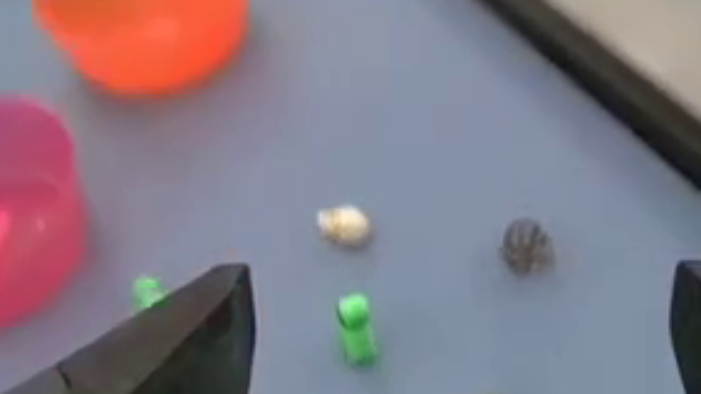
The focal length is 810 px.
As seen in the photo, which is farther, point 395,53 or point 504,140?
point 395,53

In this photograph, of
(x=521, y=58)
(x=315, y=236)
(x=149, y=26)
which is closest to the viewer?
(x=315, y=236)

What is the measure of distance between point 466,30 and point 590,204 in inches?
5.41

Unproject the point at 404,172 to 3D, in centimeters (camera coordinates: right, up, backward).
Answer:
(2.6, 1.2, -38.8)

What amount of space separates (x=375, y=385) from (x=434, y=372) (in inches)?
0.94

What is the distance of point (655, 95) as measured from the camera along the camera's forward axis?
384 millimetres

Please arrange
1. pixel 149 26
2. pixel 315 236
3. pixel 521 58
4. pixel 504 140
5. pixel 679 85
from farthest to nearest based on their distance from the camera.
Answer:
pixel 679 85 → pixel 149 26 → pixel 521 58 → pixel 504 140 → pixel 315 236

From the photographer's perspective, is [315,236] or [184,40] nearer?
[315,236]

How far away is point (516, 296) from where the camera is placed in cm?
33.7

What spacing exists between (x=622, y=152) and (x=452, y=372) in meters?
0.142

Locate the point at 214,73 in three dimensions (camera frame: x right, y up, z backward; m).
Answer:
(-0.075, 0.069, -0.450)

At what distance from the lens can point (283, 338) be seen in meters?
0.336

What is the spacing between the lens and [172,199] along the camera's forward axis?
1.288 ft

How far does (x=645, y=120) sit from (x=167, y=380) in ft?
1.135

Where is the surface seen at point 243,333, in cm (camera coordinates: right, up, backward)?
(-1.3, -1.7, -10.0)

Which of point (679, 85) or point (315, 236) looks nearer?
point (315, 236)

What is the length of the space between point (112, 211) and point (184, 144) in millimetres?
50

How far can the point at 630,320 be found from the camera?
323 mm

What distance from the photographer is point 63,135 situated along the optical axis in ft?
1.236

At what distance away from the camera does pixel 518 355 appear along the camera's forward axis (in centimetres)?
31.9

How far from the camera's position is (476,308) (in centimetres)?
33.5

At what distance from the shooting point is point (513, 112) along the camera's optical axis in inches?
15.94

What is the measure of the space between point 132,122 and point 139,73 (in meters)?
0.026
